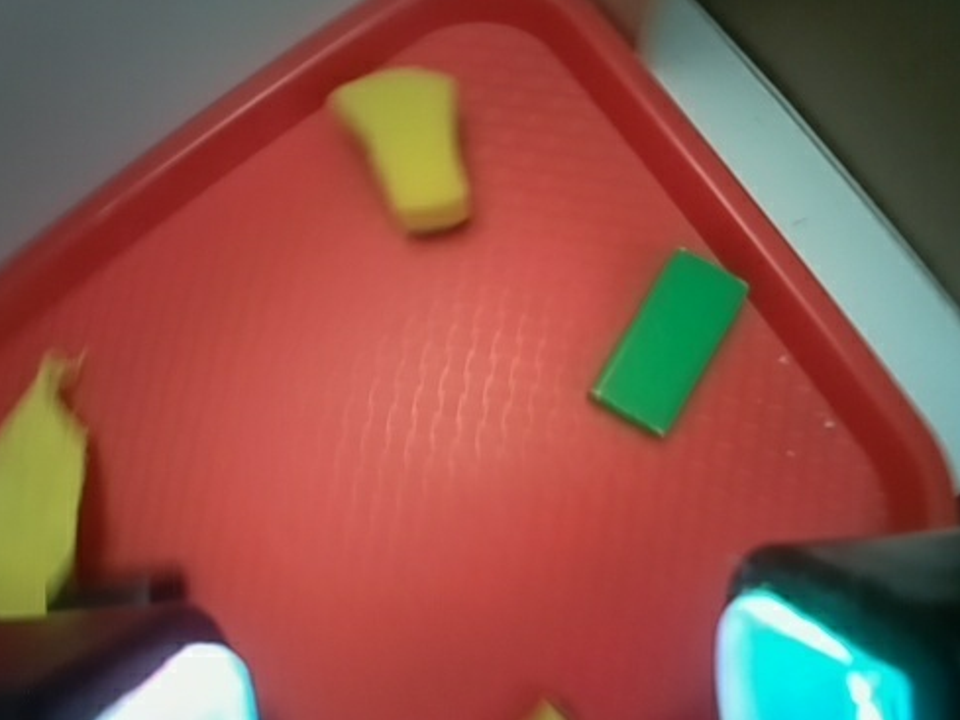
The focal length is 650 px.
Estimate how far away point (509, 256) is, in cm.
24.6
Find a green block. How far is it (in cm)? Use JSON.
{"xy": [654, 367], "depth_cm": 22.5}
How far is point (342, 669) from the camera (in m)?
0.23
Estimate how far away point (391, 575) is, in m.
0.23
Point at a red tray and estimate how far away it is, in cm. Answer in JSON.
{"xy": [340, 416], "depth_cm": 24.2}
